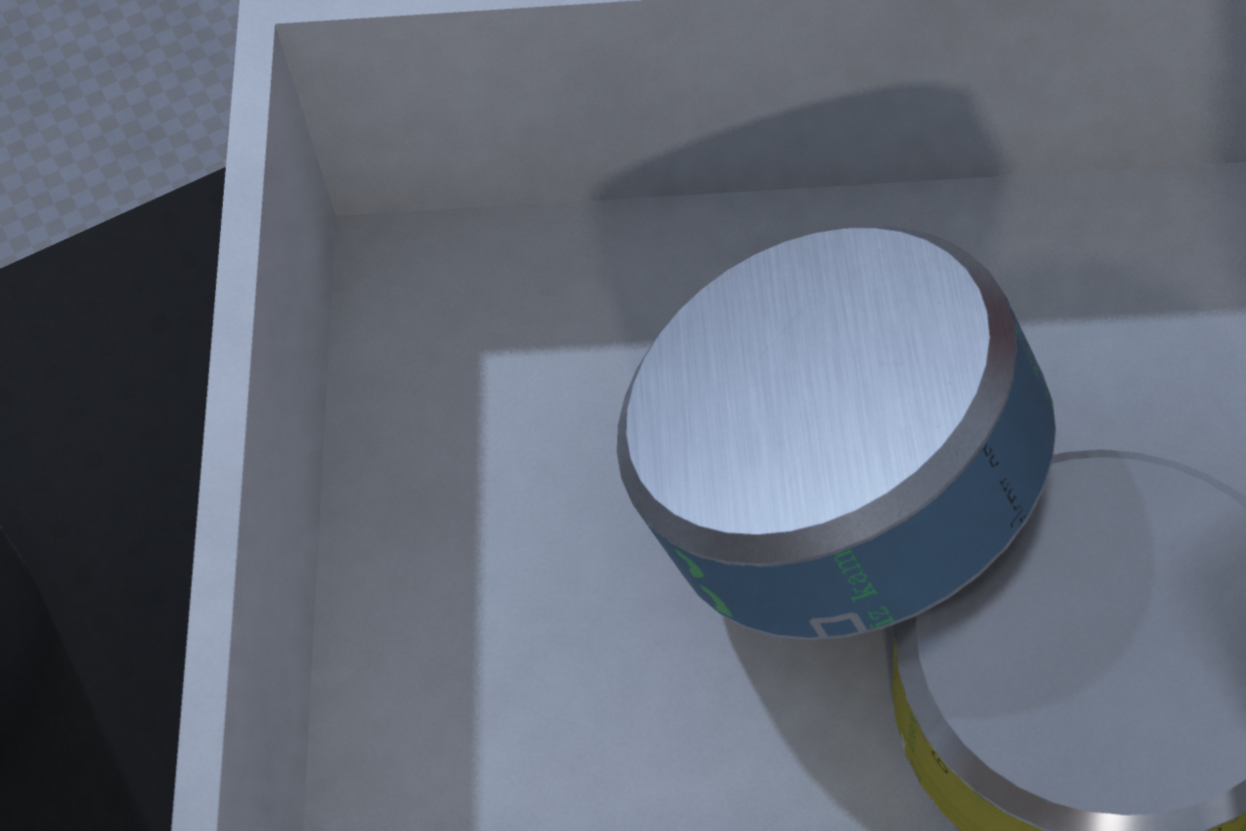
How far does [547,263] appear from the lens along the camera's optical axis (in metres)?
0.566

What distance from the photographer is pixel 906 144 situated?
557 mm

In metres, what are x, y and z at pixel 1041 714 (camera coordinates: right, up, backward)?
(0.080, -0.058, -0.463)

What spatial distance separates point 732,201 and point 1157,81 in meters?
0.102

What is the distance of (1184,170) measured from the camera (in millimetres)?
565

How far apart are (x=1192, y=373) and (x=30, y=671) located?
264 mm

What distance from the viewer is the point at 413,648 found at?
519mm

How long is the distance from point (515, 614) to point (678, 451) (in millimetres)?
65

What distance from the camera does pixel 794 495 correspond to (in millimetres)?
459

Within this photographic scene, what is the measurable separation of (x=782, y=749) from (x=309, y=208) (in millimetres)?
162

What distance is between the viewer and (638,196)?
57.3 centimetres

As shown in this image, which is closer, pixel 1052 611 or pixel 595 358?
pixel 1052 611

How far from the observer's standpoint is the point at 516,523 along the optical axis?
0.532 metres

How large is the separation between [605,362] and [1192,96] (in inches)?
5.74

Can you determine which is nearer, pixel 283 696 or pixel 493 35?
pixel 283 696

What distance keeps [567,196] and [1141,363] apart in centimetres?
14.0

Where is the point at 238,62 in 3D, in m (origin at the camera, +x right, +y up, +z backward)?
(-0.082, 0.075, -0.511)

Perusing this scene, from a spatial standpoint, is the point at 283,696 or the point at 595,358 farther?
the point at 595,358

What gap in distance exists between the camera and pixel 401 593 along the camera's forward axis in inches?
20.70

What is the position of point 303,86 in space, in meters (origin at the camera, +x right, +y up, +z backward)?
(-0.071, 0.073, -0.535)

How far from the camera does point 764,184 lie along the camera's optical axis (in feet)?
1.870
